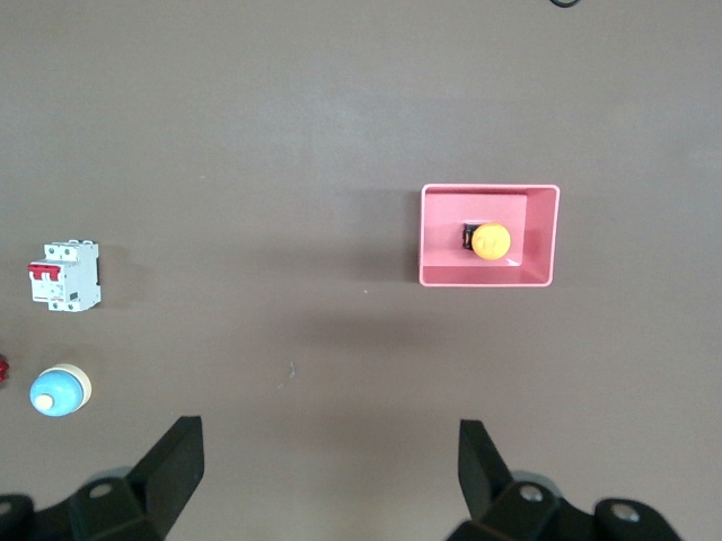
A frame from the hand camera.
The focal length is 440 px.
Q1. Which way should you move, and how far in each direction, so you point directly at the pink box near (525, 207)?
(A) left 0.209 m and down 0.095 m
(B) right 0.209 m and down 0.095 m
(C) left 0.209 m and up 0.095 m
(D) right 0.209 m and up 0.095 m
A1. D

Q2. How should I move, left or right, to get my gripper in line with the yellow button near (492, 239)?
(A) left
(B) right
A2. B

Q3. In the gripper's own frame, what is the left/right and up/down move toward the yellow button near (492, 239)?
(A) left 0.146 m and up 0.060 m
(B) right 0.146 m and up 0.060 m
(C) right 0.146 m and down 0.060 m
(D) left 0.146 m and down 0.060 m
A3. B

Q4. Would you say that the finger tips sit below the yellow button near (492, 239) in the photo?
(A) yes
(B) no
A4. A

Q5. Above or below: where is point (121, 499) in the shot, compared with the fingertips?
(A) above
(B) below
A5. B

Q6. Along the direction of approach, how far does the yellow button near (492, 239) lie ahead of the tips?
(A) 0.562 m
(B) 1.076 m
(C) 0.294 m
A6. C

